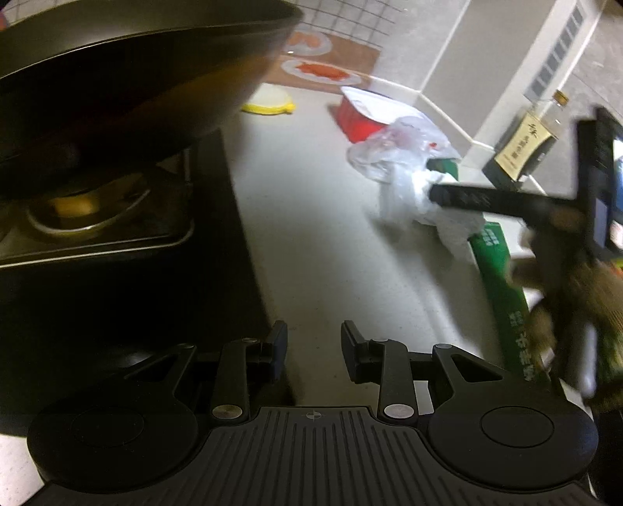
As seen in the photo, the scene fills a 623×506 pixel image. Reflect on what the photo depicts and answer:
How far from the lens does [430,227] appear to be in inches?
13.33

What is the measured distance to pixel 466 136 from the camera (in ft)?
1.608

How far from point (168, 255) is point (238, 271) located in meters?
0.056

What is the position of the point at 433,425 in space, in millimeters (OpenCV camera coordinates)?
(27, 38, 53)

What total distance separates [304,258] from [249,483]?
0.698 feet

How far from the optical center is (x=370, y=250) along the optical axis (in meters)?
0.279

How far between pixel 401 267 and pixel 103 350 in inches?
10.54

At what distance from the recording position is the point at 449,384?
6.8 centimetres

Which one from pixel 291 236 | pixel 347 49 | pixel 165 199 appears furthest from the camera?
pixel 347 49

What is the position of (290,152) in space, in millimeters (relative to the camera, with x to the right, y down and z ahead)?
(-27, -129, 338)

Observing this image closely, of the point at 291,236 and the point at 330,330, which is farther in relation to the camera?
the point at 291,236

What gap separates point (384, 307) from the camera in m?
0.244

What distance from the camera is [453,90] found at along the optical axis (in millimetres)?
495

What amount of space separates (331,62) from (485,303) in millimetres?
488

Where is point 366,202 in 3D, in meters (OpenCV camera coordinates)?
(0.062, -0.063, 0.324)

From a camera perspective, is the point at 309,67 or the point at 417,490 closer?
the point at 417,490

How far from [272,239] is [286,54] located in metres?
0.383

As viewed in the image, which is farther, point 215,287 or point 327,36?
point 327,36

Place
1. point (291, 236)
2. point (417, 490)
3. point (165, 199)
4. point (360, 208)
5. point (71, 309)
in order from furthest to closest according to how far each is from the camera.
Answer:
point (360, 208)
point (291, 236)
point (165, 199)
point (71, 309)
point (417, 490)

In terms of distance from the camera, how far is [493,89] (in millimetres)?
408

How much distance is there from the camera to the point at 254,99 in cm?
37.3

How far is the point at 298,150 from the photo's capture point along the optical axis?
34.4cm

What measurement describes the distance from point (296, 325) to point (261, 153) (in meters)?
0.209
